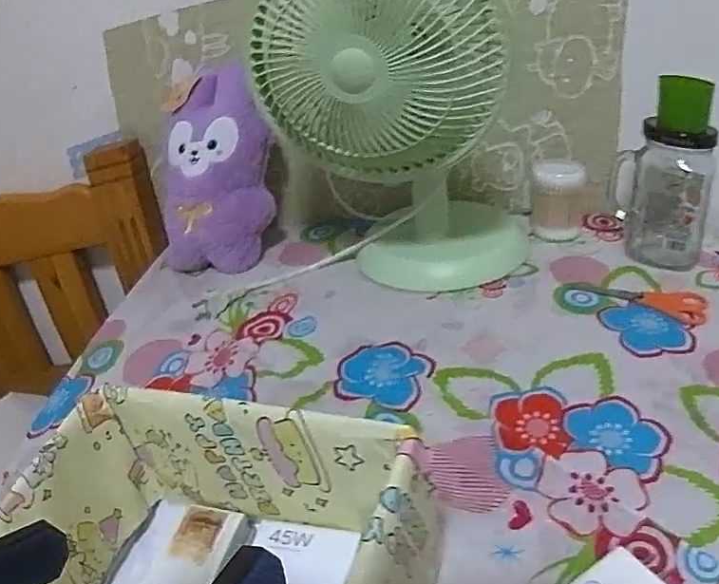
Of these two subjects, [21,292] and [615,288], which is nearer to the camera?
[615,288]

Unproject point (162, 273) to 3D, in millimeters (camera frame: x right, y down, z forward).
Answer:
(-234, -27, 667)

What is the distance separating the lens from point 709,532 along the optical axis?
0.262 meters

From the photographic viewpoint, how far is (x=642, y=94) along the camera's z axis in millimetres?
570

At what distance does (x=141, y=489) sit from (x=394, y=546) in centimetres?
19.6

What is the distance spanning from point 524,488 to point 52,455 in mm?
271

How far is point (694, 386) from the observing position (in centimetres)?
36.7

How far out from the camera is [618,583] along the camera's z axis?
0.228m

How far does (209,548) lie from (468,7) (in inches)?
14.70

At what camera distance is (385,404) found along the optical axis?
1.342ft

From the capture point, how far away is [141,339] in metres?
0.545

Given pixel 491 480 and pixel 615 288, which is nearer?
pixel 491 480

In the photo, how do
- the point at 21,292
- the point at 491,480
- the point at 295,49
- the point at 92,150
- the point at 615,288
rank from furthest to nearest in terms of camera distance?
the point at 21,292 → the point at 92,150 → the point at 615,288 → the point at 295,49 → the point at 491,480

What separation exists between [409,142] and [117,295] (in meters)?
0.551

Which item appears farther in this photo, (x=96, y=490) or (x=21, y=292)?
(x=21, y=292)

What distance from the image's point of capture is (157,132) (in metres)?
0.686

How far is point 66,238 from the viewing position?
0.732 m

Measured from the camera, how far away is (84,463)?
0.295m

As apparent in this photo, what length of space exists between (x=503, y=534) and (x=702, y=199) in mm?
370

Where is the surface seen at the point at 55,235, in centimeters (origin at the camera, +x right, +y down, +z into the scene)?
(-42.5, -9.2, 73.0)

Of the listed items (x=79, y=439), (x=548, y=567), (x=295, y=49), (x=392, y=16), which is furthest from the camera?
(x=295, y=49)

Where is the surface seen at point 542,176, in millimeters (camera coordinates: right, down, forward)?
(181, -122, 572)

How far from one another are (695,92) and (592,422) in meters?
0.312
